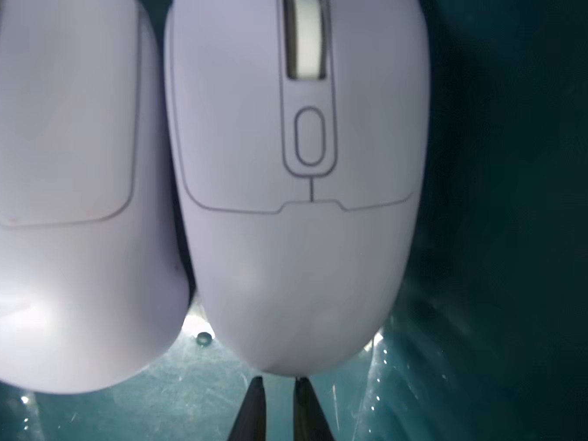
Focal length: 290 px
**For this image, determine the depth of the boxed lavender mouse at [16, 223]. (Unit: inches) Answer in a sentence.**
In camera coordinates, the boxed lavender mouse at [16, 223] has a depth of 1.9 in.

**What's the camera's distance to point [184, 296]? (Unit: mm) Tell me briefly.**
The camera is separated from point [184, 296] by 83 mm.

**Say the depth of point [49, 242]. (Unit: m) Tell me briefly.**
Point [49, 242] sits 0.052 m from the camera.

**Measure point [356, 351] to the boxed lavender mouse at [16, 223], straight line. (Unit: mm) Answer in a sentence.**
The vector from point [356, 351] to the boxed lavender mouse at [16, 223] has a length of 80 mm.

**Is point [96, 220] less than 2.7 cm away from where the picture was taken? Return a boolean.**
false

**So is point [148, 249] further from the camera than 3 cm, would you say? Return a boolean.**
true

